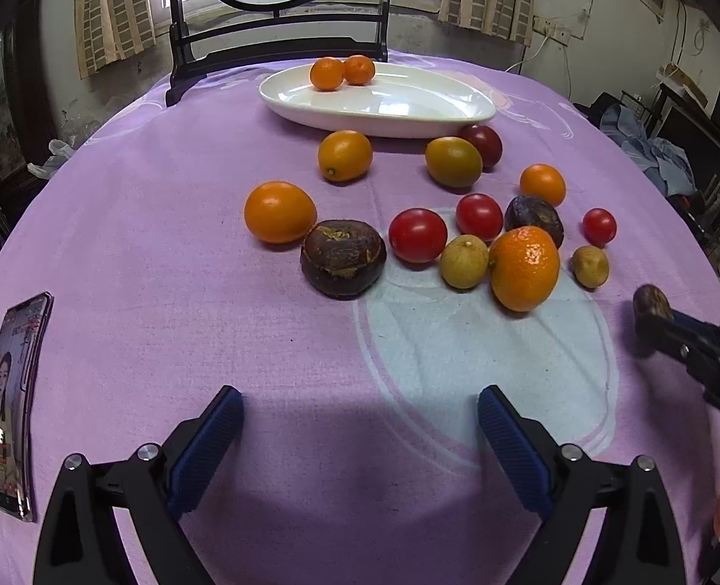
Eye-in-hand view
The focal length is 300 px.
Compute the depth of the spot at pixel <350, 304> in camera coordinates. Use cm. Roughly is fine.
Roughly 14 centimetres.
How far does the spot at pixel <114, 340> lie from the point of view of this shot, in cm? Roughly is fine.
Roughly 12 centimetres.
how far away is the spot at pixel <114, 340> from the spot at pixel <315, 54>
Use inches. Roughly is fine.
Roughly 20 inches.
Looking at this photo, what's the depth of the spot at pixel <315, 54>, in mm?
Roughly 383 millimetres.
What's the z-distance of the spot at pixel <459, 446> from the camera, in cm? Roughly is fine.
Roughly 10 centimetres.
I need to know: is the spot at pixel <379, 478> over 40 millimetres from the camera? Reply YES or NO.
YES.
